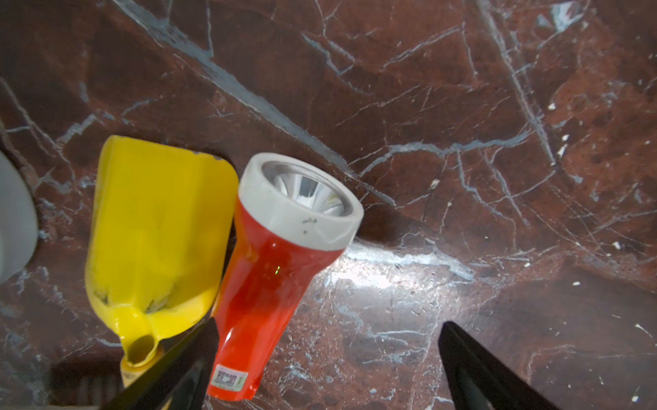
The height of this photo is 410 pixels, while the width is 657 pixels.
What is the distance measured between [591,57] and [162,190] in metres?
0.196

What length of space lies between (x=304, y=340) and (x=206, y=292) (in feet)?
0.217

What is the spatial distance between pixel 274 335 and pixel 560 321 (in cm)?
16.1

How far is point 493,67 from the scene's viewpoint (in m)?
0.100

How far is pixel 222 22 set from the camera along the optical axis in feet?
0.323

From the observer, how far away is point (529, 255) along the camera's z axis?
122 mm

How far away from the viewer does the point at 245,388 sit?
114 millimetres

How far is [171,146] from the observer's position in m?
0.107

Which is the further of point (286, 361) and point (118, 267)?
point (286, 361)

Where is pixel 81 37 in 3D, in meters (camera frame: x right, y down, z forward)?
(-0.109, -0.069, 0.102)

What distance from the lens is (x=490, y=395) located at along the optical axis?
0.217 feet

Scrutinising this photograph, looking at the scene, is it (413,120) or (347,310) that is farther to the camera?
(347,310)

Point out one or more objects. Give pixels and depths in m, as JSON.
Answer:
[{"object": "yellow-handled spatula", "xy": [156, 220], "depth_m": 0.104}]

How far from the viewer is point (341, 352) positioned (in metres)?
0.143

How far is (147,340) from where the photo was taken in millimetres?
112

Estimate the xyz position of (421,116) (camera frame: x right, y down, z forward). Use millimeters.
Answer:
(43, -37, 106)

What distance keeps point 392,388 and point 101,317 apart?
16.7 cm
